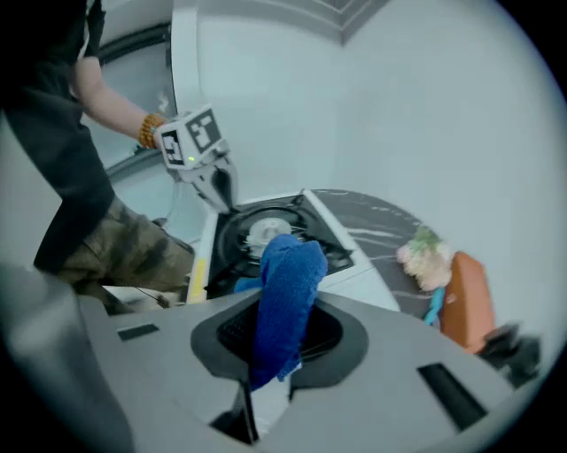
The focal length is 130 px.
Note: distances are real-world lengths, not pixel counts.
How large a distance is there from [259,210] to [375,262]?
0.973 feet

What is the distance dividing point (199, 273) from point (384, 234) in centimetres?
45.9

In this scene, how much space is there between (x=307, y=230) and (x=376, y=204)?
1.337ft

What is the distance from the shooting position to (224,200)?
10.19 inches

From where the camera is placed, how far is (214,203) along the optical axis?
245 mm

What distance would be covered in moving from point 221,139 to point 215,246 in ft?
0.59

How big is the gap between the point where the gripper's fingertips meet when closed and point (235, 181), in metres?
0.23

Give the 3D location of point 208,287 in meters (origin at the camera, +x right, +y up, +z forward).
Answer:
(-0.100, -0.087, 0.154)

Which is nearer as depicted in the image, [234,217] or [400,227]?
[234,217]

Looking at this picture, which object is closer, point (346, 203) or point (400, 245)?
point (400, 245)

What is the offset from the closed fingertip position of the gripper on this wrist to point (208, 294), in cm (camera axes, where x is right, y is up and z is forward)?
(-9.1, -4.0, 4.2)

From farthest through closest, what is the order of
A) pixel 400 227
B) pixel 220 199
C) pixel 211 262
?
pixel 400 227
pixel 220 199
pixel 211 262

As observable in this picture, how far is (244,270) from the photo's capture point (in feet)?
0.58

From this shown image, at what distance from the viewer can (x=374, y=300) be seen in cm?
14.0

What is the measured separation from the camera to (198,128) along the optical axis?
0.472 ft

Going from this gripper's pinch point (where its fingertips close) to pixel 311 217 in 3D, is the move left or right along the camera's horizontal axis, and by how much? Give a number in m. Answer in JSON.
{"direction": "right", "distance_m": 0.062}

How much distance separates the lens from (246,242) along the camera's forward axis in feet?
0.72

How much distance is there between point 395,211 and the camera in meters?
0.43

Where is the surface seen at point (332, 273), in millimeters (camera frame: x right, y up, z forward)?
(67, -70, 172)

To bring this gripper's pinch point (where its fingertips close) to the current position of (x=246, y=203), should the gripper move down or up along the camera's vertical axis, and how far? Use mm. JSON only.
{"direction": "up", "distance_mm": 97}

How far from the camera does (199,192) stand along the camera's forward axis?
220mm

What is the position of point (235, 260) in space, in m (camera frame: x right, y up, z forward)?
(-0.072, -0.056, 0.189)

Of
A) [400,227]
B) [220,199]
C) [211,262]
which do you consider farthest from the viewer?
[400,227]

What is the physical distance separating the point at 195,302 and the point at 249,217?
0.576 ft

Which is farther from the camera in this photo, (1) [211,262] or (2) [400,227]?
(2) [400,227]

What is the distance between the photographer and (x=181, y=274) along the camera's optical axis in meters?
0.30

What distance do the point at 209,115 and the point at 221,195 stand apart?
0.473ft
